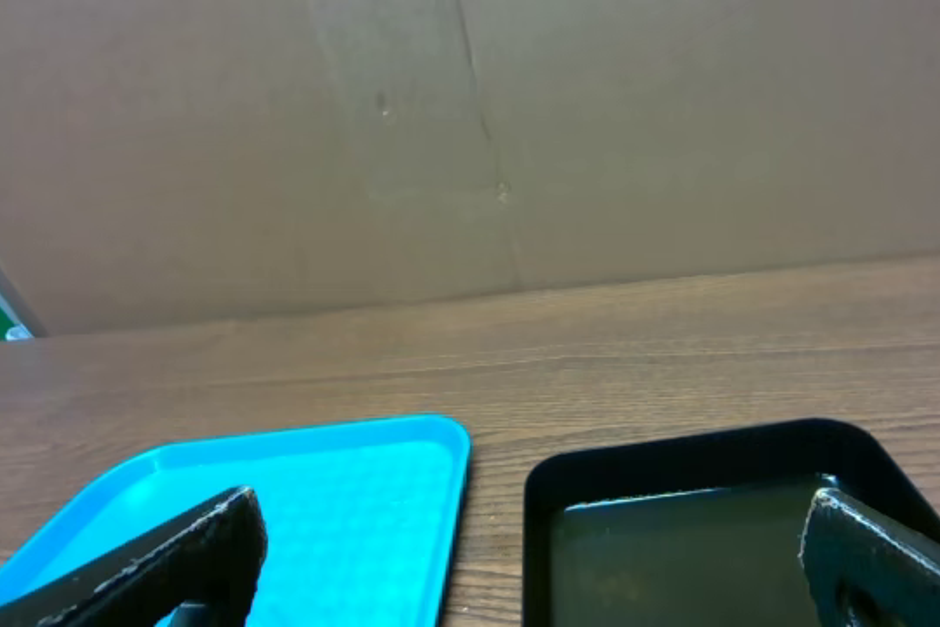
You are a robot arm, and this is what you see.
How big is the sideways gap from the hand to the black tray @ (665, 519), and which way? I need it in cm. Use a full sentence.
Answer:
Laterally, the black tray @ (665, 519) lies away from the gripper tips by 7.5 centimeters to the right.
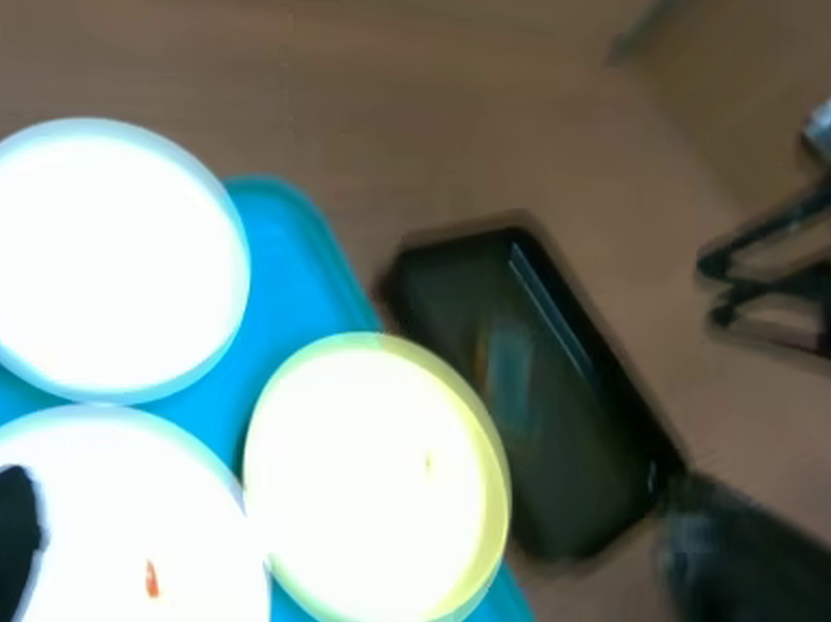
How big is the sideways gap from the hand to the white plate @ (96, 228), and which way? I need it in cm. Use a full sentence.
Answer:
Laterally, the white plate @ (96, 228) lies away from the gripper tips by 16.8 centimeters to the left.
